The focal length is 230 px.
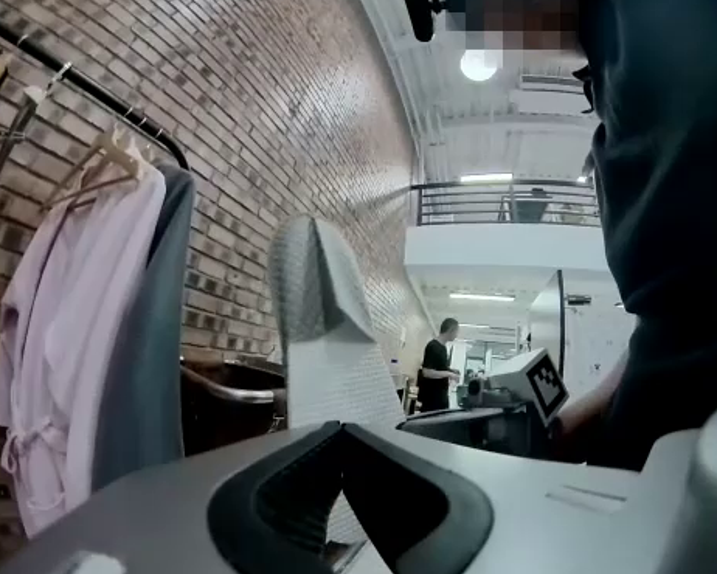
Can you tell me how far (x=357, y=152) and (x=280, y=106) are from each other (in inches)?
39.27

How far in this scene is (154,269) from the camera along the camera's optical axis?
212mm

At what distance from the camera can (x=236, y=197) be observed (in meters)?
0.819

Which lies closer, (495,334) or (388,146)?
(388,146)

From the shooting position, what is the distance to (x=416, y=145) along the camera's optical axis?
436.8 cm

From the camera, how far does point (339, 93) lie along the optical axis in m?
1.576

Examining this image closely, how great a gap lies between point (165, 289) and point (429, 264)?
3.365 m

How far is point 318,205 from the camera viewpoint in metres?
1.358

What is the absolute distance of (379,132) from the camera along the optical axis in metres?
2.462

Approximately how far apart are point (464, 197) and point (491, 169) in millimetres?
1957

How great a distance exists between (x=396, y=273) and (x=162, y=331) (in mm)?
2989

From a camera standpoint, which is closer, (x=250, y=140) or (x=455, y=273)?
(x=250, y=140)

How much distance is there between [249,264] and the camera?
88.5 centimetres

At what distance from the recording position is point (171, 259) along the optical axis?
0.229 meters

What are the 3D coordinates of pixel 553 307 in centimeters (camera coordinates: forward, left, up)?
(139.4, -136.3, -11.5)

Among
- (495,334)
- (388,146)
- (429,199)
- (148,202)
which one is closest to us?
(148,202)

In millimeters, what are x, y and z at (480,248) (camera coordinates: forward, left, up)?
(3073, -1675, 543)
